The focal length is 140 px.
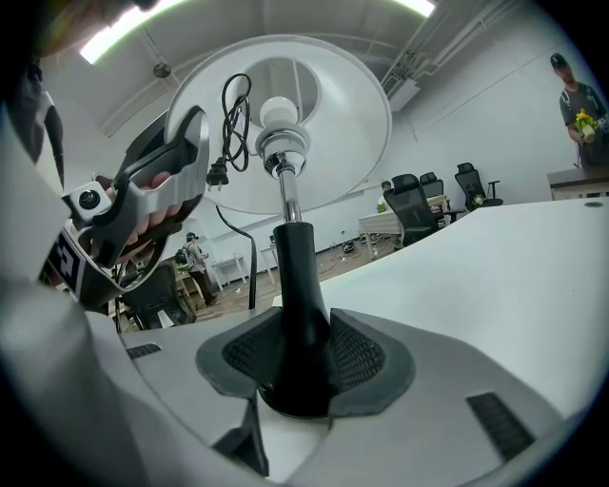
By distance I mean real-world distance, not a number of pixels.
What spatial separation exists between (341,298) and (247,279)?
168.26 inches

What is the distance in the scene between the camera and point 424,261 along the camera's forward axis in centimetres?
27.7

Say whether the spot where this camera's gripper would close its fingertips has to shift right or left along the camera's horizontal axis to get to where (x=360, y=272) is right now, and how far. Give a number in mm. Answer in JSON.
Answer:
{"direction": "right", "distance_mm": 145}

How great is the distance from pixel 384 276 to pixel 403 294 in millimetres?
83

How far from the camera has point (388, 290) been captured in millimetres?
239

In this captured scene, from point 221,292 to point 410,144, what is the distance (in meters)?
5.98

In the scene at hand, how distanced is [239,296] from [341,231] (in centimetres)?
324.5

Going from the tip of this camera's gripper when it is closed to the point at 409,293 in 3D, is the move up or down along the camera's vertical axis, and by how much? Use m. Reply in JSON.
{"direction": "down", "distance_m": 0.038}

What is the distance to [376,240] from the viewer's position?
126.31 inches

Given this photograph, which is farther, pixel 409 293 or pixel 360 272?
pixel 360 272

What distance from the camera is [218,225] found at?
3823 mm

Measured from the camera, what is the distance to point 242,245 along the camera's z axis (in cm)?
397.4

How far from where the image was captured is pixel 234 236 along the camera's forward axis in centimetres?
393.6

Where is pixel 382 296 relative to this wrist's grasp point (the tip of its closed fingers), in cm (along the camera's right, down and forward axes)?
(14.1, 4.9, 12.4)

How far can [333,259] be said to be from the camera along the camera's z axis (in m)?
3.28

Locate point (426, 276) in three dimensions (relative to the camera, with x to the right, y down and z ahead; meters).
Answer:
(0.229, 0.071, 0.225)

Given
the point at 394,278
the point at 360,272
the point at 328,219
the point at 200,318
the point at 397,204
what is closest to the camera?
the point at 394,278

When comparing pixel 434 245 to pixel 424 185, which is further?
pixel 424 185

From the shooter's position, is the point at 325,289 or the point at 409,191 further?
the point at 409,191

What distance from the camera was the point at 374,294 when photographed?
0.24 meters

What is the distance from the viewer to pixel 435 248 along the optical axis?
0.30 metres

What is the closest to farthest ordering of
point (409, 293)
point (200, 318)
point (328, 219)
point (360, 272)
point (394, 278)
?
point (409, 293), point (394, 278), point (360, 272), point (200, 318), point (328, 219)

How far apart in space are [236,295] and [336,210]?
11.481 feet

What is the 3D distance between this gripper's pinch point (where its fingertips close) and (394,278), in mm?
252

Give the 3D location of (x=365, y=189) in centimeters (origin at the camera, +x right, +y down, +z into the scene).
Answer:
(187.3, -158.1, 426.1)

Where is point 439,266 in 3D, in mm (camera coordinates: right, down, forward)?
(271, 56, 231)

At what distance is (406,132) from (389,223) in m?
2.80
